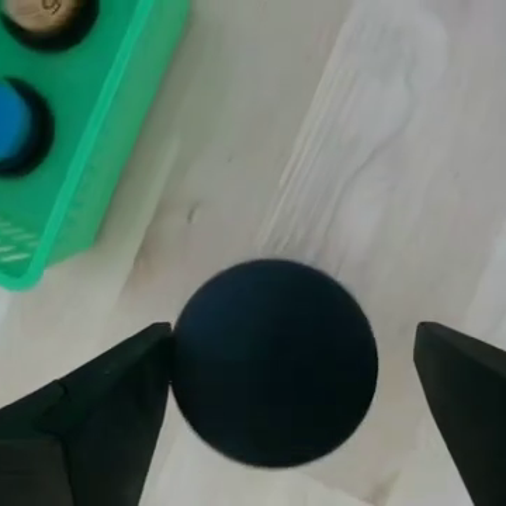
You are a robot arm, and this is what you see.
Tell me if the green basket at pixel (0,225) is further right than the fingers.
No

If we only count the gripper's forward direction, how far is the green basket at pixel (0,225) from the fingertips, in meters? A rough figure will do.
0.09

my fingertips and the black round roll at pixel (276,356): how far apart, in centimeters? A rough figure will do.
1

